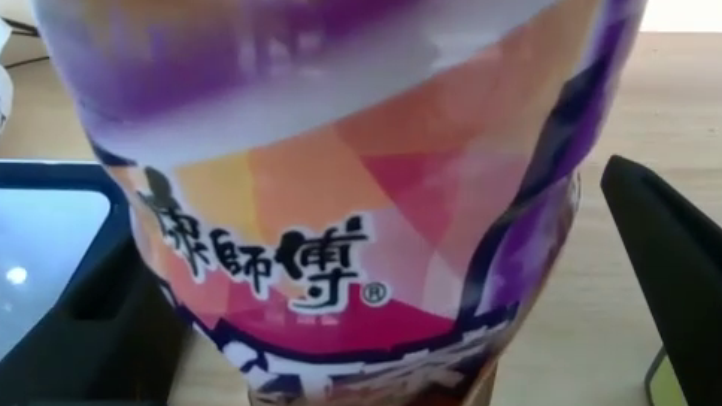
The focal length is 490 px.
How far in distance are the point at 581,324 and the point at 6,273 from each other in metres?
0.20

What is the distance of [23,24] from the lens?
483 millimetres

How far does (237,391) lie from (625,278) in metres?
0.17

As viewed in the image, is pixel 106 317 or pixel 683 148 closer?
pixel 106 317

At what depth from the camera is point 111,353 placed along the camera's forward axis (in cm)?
7.2

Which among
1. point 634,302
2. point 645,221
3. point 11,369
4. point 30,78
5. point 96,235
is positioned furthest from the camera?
point 30,78

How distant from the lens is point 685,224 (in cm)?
9.4

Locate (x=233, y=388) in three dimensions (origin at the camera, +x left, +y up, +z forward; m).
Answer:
(0.048, -0.069, 0.186)

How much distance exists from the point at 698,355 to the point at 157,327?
0.310 feet

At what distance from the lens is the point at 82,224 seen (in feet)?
0.54

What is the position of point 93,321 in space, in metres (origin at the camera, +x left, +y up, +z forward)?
(0.040, -0.018, 0.076)

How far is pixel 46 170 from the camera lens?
182 millimetres

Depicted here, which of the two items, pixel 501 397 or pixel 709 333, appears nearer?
pixel 709 333

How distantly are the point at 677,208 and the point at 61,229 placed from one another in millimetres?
174

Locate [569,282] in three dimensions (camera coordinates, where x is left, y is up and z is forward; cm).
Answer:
(-9.3, -3.6, 21.7)

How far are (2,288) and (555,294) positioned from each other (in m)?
0.20

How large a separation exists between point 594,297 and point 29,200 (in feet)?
0.73

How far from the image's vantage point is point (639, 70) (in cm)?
37.2

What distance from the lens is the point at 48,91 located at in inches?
15.11

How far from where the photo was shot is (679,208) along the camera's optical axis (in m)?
0.10

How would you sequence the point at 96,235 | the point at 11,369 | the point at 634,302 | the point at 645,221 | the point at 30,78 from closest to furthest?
1. the point at 11,369
2. the point at 645,221
3. the point at 96,235
4. the point at 634,302
5. the point at 30,78

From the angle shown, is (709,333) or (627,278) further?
(627,278)

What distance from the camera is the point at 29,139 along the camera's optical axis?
328mm
